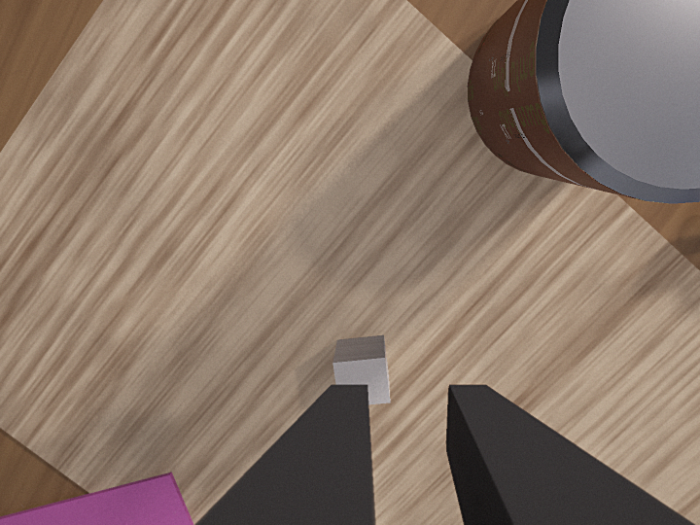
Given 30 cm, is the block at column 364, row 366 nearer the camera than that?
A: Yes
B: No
A
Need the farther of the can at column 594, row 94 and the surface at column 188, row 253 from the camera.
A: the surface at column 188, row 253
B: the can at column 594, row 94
A
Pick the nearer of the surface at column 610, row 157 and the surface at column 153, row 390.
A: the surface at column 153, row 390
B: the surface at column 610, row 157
B
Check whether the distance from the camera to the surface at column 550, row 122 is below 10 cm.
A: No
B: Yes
A
